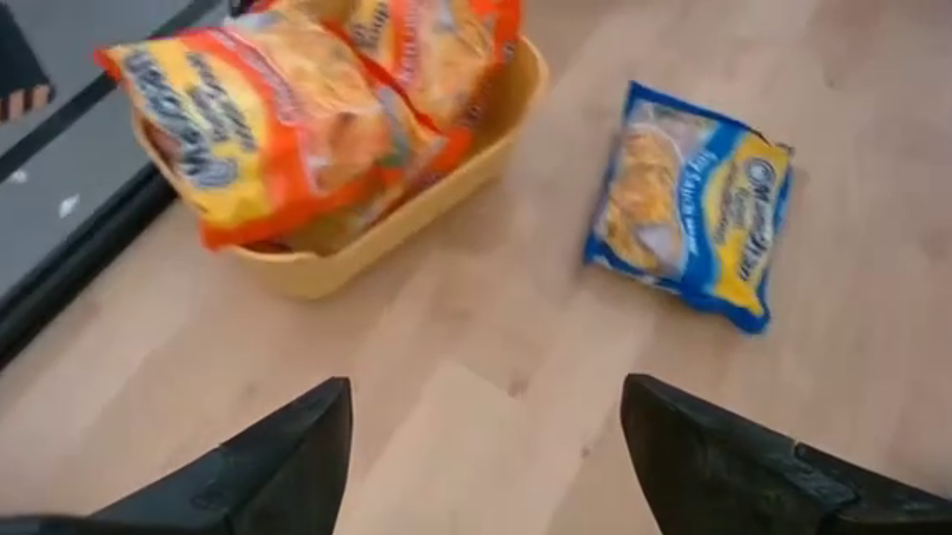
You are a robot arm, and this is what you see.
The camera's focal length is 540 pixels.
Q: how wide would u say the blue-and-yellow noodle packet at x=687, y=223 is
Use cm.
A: 11.0
